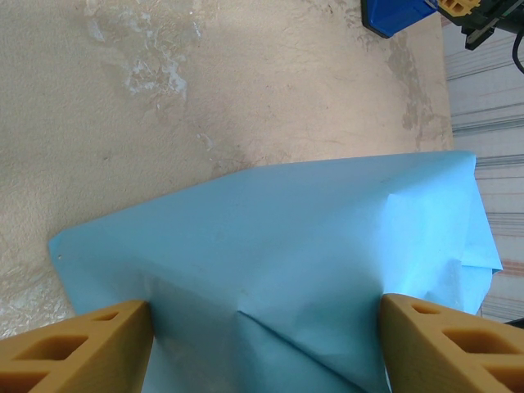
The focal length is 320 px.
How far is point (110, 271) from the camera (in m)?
0.11
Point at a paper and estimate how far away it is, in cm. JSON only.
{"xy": [264, 266], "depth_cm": 7.6}
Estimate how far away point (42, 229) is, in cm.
16.1
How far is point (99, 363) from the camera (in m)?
0.07
